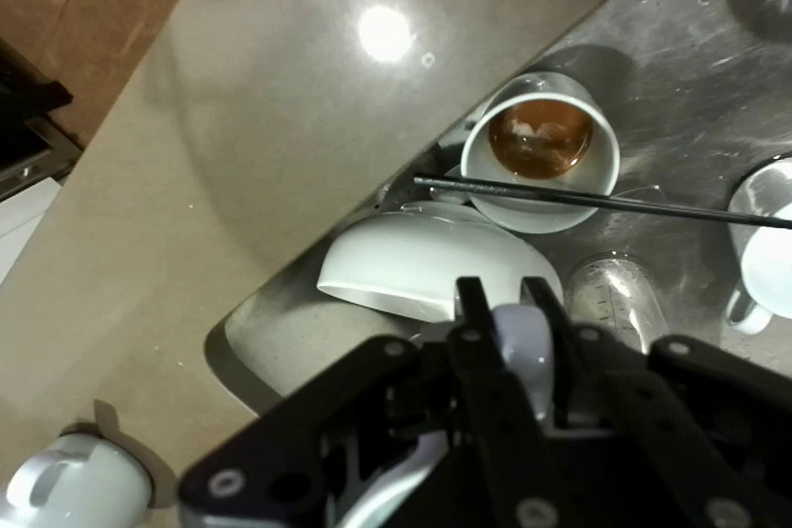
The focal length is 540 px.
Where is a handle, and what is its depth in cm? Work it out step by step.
Pixel: (747, 317)
Edge pixels: (729, 299), (761, 330)
Span in the image = sqrt((761 - 729)^2 + (330 - 299)^2) = 45 px
Physical span: about 2.8 cm
Depth = focal length * physical span / span in the image = 540 * 2.8 / 45 = 33.6 cm
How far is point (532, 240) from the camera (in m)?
0.418
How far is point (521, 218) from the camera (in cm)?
33.2
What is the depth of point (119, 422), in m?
0.351
